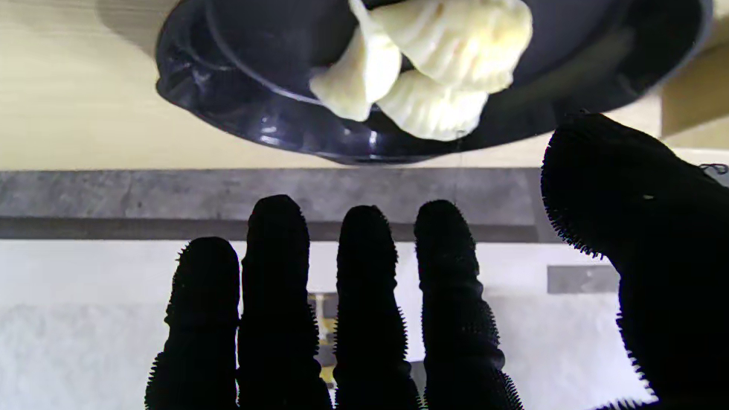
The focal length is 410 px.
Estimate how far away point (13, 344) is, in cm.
37.7
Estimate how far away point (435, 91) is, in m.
0.223
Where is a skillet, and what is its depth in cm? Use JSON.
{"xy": [265, 129], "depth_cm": 23.9}
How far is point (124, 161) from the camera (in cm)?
39.3
